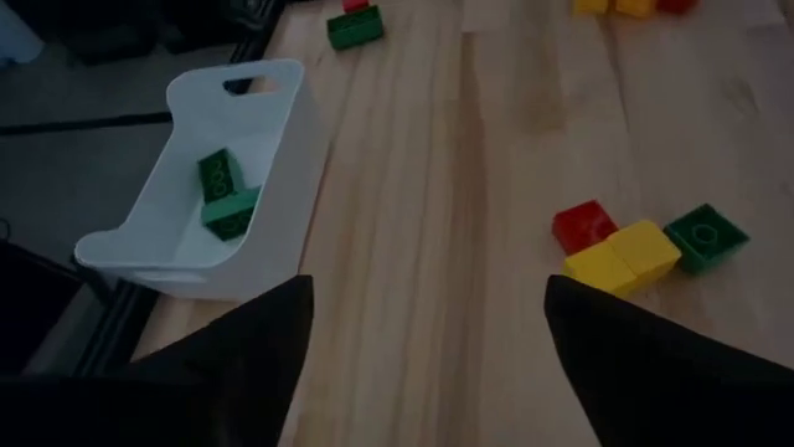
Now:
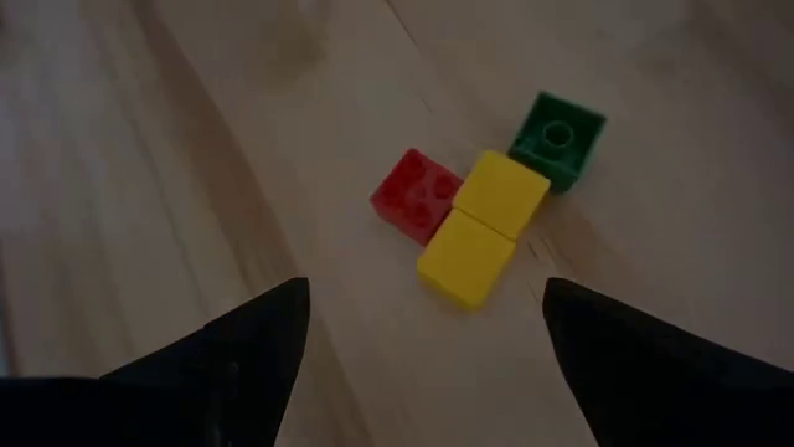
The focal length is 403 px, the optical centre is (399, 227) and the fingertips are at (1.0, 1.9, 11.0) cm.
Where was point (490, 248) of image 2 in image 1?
[618, 272]
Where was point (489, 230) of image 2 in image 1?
[624, 263]
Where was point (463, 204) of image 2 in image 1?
[612, 242]
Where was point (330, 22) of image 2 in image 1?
[578, 108]
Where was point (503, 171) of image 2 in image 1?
[648, 234]
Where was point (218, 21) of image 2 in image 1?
[507, 81]
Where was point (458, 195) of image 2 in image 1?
[611, 236]
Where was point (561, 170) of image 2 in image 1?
[696, 255]
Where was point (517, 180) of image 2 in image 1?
[656, 244]
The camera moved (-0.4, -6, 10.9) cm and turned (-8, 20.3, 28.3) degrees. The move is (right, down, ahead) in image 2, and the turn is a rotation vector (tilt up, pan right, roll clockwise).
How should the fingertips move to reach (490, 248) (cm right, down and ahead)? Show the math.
In image 1: (618, 272)
Lens distortion: small
Without the rotation = (618, 272) rotated by (8, -20.3, -28.3) degrees = (446, 150)
Disparity in y = 150 - 248 = -98 px
Pixels from centre = 150 - 227 = -77 px
Depth = (focal length * move down - pixels from centre * move ahead) / disparity = (403 * (-6) - (-77) * 10.9) / (-98) = (-2418 - (-839.3)) / (-98) = -1578.7 / (-98) = 16.1 cm
Right of the camera = (x - centre x) * depth / focal length = (490 - 399) * 16.1 / 403 = 3.6 cm
Down from the camera = (y - centre y) * depth / focal length = (248 - 227) * 16.1 / 403 = 0.8 cm
From the fingertips = (right, down, depth) - fingertips = (3.6, 0.8, 16.1) - (1.0, 1.9, 11.0) = (2.6, -1.1, 5.1) cm
Between the fingers? no
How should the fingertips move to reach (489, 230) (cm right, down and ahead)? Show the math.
In image 1: (624, 263)
Lens distortion: small
Without the rotation = (624, 263) rotated by (8, -20.3, -28.3) degrees = (447, 140)
Disparity in y = 140 - 230 = -90 px
Pixels from centre = 140 - 227 = -87 px
Depth = (focal length * move down - pixels from centre * move ahead) / disparity = (403 * (-6) - (-87) * 10.9) / (-90) = (-2418 - (-948.3)) / (-90) = -1469.7 / (-90) = 16.3 cm
Right of the camera = (x - centre x) * depth / focal length = (489 - 399) * 16.3 / 403 = 3.6 cm
Down from the camera = (y - centre y) * depth / focal length = (230 - 227) * 16.3 / 403 = 0.1 cm
From the fingertips = (right, down, depth) - fingertips = (3.6, 0.1, 16.3) - (1.0, 1.9, 11.0) = (2.6, -1.8, 5.3) cm
Between the fingers? no
